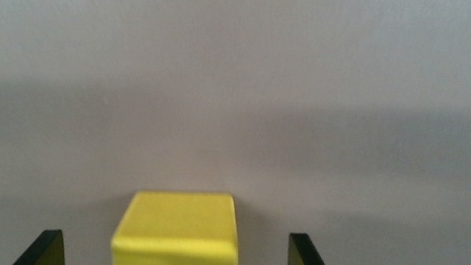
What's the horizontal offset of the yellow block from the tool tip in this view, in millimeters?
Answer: Relative to the jaws, the side-to-side position of the yellow block is 1 mm left.
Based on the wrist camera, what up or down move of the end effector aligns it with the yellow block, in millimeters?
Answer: In the tool frame, the up-or-down offset from the tool line to the yellow block is 6 mm up.
